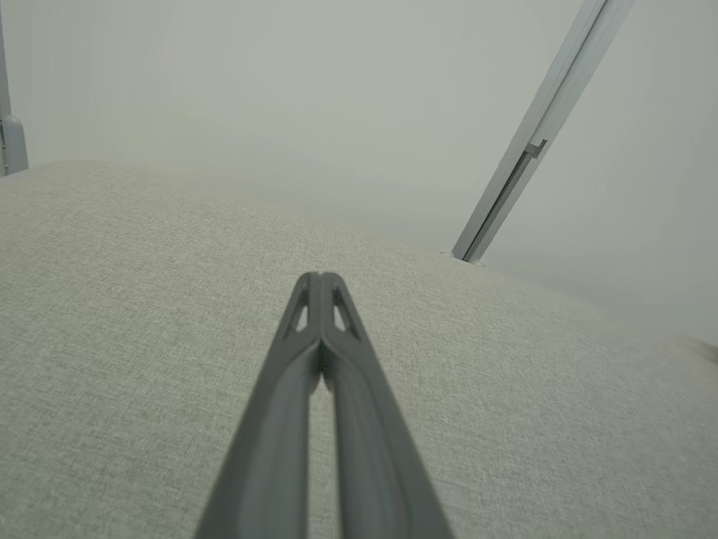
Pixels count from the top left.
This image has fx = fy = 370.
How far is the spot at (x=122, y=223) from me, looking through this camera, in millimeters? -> 314
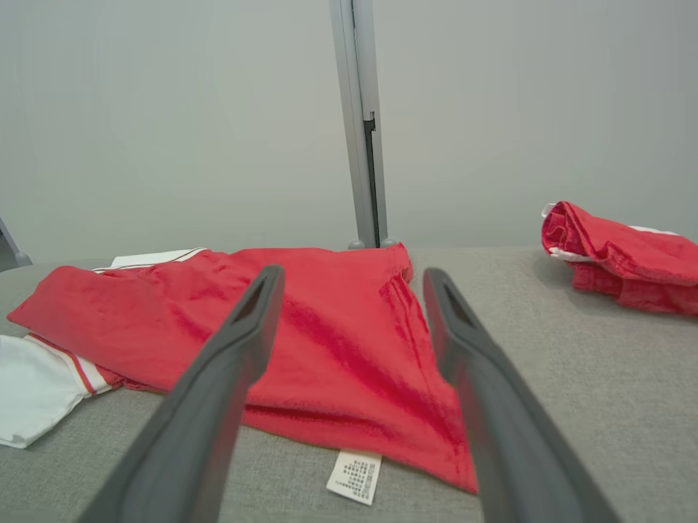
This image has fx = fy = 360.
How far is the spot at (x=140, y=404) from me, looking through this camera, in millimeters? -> 258
